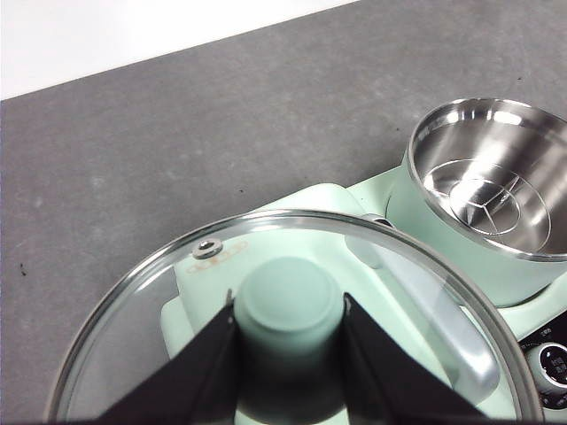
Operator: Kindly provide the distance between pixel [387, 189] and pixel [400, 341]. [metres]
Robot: ~0.233 m
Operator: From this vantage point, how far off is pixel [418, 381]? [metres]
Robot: ~0.075 m
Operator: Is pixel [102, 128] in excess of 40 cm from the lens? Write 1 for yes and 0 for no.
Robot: 1
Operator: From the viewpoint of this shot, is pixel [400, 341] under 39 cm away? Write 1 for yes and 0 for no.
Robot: 1
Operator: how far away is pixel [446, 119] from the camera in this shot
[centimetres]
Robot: ~33.3 cm
